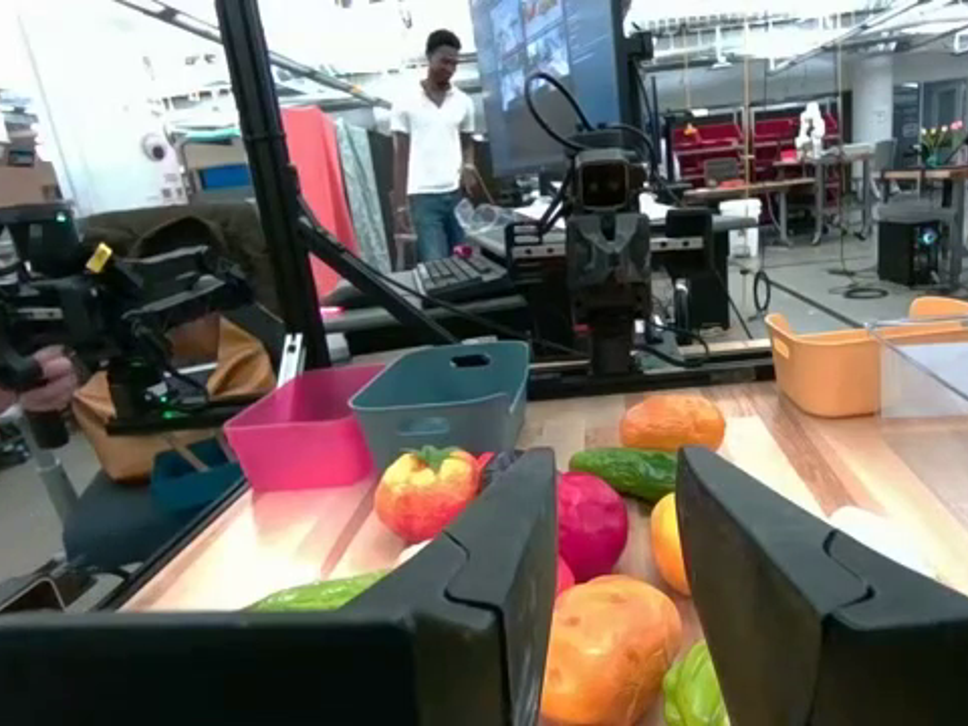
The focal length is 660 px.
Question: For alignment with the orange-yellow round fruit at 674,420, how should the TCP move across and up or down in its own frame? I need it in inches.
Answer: right by 3.5, down by 6.9

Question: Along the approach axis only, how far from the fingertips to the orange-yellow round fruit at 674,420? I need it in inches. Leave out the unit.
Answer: 15.6

